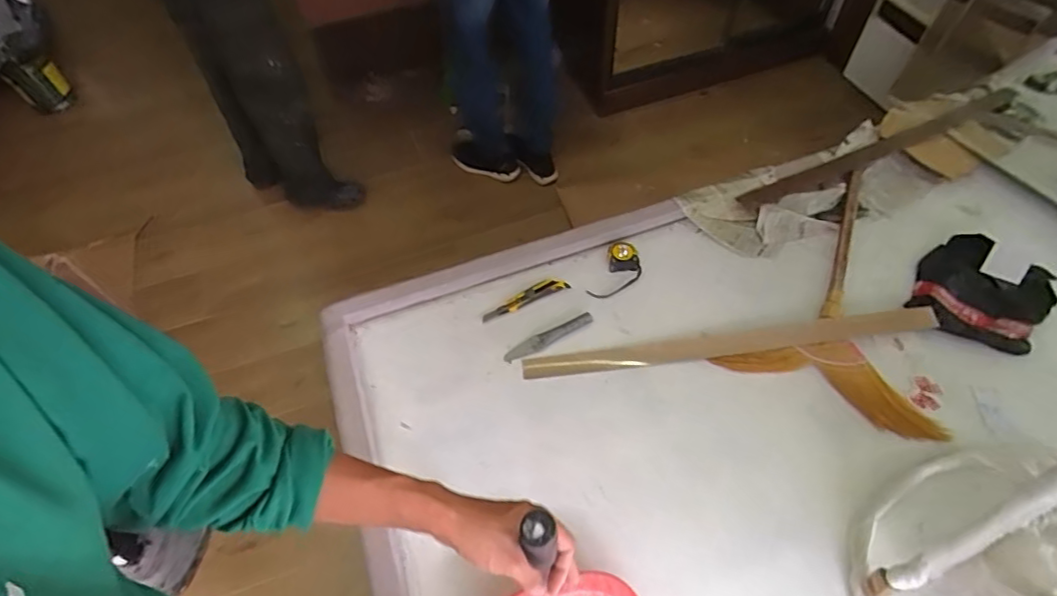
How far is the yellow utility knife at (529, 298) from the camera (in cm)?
123.8
